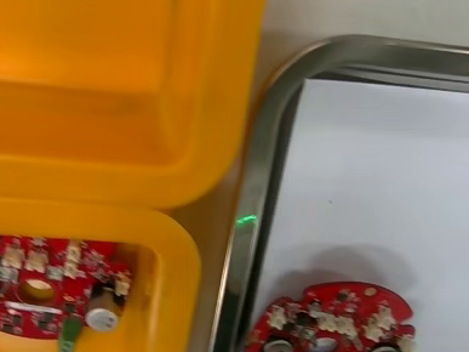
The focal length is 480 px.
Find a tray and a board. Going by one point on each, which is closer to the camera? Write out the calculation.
Tray: pixel (247, 254), depth ≈ 22.1 cm
Board: pixel (332, 327), depth ≈ 25.5 cm
Compare the depths: 22.1 < 25.5
Answer: tray
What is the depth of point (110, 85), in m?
0.211
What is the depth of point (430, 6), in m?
0.209
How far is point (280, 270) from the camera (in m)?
0.255
